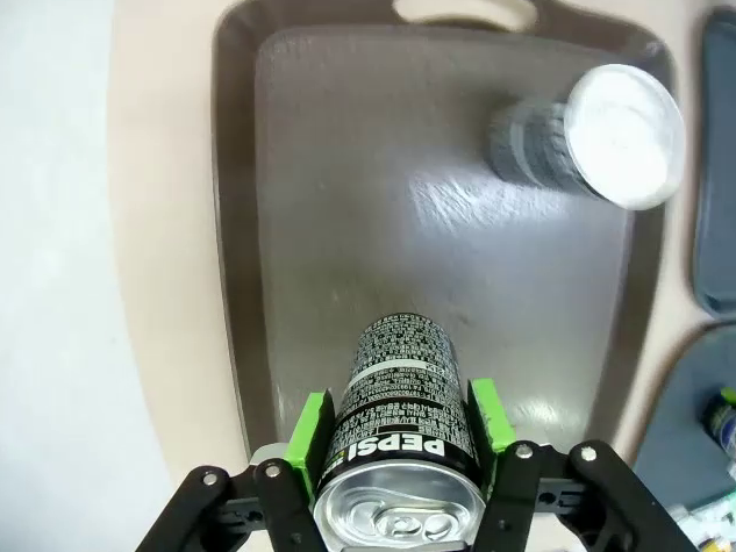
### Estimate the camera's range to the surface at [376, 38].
22.0 centimetres

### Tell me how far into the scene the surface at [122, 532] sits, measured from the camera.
36.6 centimetres

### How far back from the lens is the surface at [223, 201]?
22.7 centimetres

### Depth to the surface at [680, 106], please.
23.0 centimetres

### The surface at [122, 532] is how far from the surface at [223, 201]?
42.1 centimetres

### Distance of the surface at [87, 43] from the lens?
21.7 centimetres

